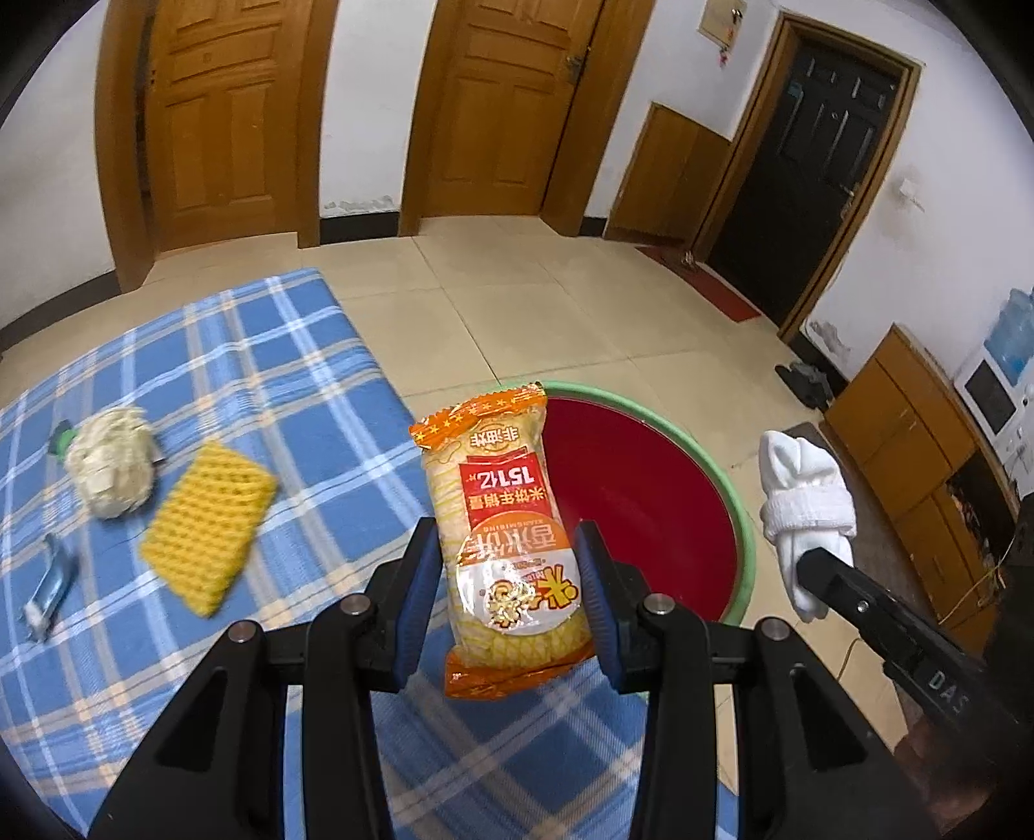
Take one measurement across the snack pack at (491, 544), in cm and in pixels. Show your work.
Physical size ≈ 3.5 cm
Edges: (442, 554), (564, 531)
Size in the image = sqrt((564 - 442)^2 + (554 - 531)^2) = 124 px
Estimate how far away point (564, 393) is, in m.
0.321
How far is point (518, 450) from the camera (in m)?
0.126
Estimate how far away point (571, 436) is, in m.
0.347
